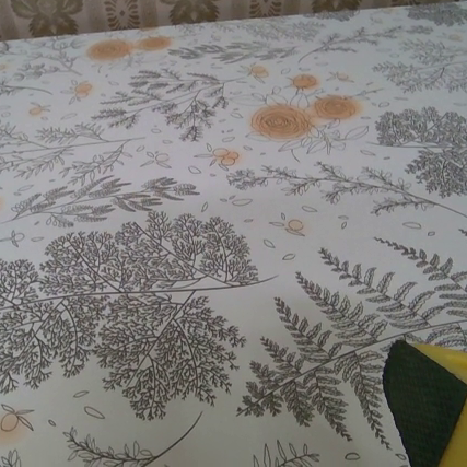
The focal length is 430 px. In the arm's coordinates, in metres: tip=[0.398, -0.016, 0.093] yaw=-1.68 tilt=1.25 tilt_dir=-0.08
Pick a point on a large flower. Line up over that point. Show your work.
Large flower: pixel (277, 121)
Spot straight below the gripper: below the picture
Gap right in the picture ≈ 0.063 m
Gap up in the picture ≈ 0.204 m
Picture right, in the arm's axes = (cos(yaw), sin(yaw)) = (cos(-1.68), sin(-1.68)) = (-0.109, -0.994)
Picture up, in the arm's axes = (-sin(yaw), cos(yaw)) = (0.994, -0.109)
Move = gap right · picture right + gap up · picture up = 0.063 · (-0.109, -0.994) + 0.204 · (0.994, -0.109) = (0.196, -0.085) m
Target = tip + move = (0.398, -0.016) + (0.196, -0.085) = (0.594, -0.101) m
Distance to move = √(0.196² + (-0.085)²) = 0.214 m
Lined up before moving (within 0.02 m)? 0.214 ≥ 0.02, so no
